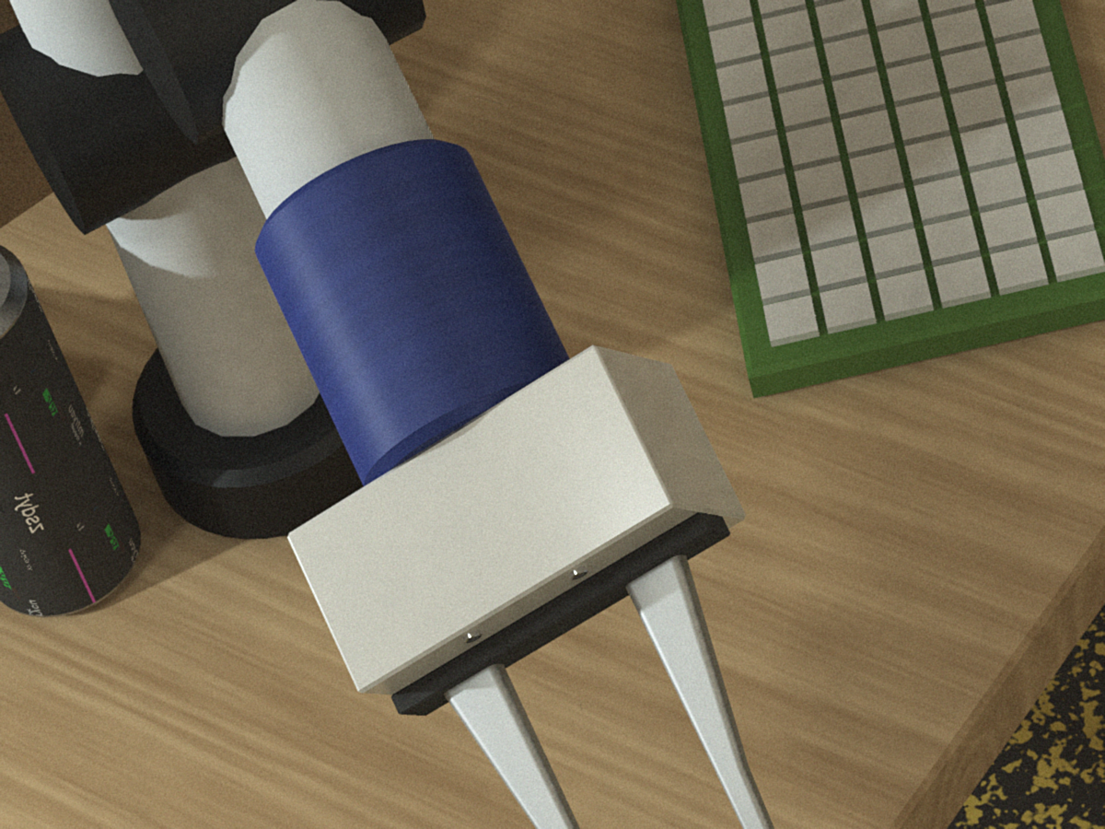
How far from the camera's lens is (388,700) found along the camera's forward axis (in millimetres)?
1345

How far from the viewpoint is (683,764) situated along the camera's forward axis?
1304 millimetres

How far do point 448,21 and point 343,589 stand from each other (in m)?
0.47

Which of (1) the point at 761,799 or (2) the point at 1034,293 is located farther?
(2) the point at 1034,293

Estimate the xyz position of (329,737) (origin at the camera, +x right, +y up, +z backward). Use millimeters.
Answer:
(-70, -102, -1341)

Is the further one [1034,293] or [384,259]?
[1034,293]

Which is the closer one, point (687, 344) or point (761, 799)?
point (761, 799)

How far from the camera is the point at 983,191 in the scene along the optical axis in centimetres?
141.0

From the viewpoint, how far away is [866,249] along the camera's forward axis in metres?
1.41

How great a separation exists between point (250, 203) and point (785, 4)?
0.25 meters

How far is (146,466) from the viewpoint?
143.2 cm

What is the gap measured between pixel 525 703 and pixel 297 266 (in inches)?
9.99

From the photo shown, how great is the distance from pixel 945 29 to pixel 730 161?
0.09m

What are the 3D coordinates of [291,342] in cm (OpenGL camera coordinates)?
(-8.4, 2.3, -136.5)

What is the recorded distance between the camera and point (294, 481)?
137.6 cm

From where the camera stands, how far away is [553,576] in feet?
3.57

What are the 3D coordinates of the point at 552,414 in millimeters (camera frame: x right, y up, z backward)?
(0, 0, -1092)

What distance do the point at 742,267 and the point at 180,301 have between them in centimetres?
19.7

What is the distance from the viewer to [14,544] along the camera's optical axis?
4.475ft

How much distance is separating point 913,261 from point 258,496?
0.747 ft

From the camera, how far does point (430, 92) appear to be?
4.991 feet
